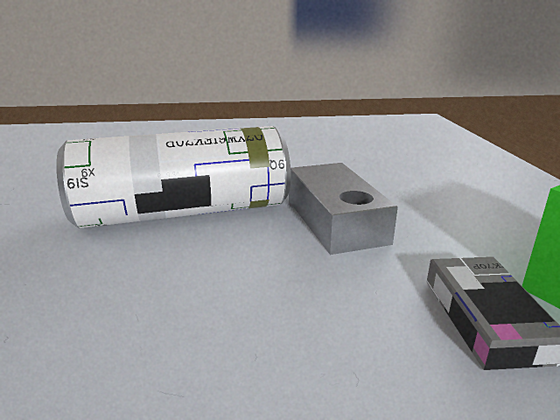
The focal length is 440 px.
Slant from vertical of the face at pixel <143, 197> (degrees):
4°
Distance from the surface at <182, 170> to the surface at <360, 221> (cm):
10.6 centimetres
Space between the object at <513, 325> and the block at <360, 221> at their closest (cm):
3.9 centimetres
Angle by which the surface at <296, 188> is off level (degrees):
90°
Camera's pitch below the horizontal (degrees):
26°
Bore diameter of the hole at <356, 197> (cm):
2.0 centimetres
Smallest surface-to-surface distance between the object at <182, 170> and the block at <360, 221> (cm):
0.5 centimetres
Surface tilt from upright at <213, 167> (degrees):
26°
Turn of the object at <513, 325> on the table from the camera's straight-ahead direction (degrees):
4°
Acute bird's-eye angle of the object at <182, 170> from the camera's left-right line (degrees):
16°
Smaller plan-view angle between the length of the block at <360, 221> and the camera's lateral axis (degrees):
73°
